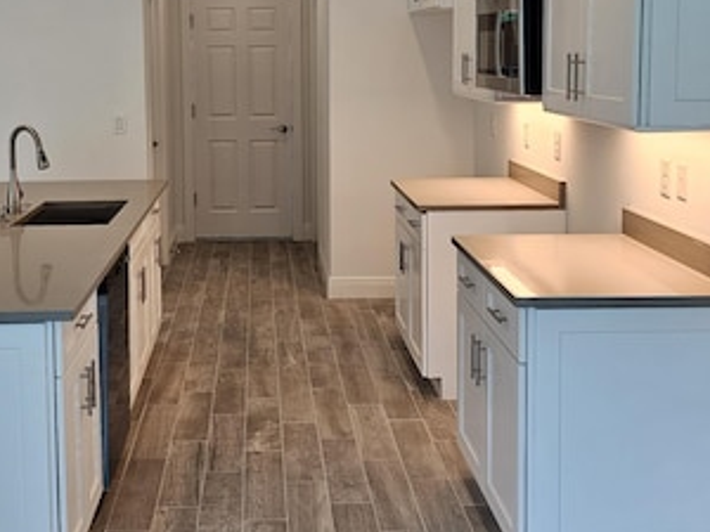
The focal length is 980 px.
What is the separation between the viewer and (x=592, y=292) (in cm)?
268

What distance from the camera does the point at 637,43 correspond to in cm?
252

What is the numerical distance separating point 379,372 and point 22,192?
1.85 m

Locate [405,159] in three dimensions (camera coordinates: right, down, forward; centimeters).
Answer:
(30, -64, 585)

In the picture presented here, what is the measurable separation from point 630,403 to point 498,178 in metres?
2.46

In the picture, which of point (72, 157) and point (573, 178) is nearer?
point (573, 178)

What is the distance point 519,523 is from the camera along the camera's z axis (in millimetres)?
2773

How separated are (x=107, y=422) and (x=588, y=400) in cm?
156

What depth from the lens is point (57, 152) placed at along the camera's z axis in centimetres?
571

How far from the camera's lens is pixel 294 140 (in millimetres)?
7810

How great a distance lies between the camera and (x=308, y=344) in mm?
5147

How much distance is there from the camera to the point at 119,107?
5670 mm

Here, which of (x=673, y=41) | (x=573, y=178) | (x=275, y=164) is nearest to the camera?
(x=673, y=41)

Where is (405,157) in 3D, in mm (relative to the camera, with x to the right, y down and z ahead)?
(296, -652, 5852)

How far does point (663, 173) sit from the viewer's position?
10.3 feet

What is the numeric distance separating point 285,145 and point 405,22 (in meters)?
2.34

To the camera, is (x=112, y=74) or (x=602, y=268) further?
(x=112, y=74)

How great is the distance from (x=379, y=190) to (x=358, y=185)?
131 mm

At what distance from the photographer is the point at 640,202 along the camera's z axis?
10.9 feet

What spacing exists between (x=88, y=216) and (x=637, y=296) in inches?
93.3

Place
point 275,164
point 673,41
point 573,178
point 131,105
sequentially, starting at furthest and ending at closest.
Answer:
1. point 275,164
2. point 131,105
3. point 573,178
4. point 673,41

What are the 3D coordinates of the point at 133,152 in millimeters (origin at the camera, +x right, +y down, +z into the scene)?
(-1323, -677, 5731)
